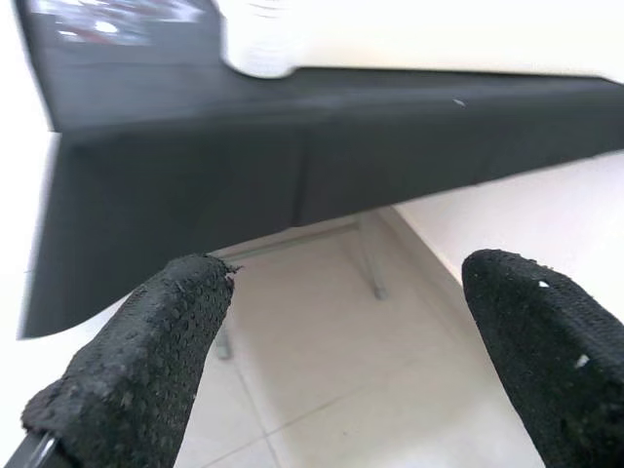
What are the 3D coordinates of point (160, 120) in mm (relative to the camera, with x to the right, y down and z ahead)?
(-95, -71, 246)

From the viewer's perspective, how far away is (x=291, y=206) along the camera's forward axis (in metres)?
0.348

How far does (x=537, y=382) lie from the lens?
71 millimetres

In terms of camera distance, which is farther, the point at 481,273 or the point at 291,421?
the point at 291,421

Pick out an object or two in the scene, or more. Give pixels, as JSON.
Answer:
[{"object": "metal table leg", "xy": [369, 258]}]

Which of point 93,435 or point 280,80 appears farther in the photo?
point 280,80

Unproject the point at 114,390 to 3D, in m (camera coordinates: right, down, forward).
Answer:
(-0.028, 0.022, 0.055)

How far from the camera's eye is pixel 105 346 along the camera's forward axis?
0.200 feet

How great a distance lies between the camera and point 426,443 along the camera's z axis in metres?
0.843

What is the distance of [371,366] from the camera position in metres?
0.931

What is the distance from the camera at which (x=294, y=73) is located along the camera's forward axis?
320mm

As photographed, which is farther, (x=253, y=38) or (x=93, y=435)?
(x=253, y=38)

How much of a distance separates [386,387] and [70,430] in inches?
36.75

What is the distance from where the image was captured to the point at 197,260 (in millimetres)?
89

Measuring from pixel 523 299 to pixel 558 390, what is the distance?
1.7cm

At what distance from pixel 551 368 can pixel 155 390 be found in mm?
66

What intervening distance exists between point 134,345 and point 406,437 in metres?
0.910

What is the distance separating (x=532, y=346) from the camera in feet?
0.237
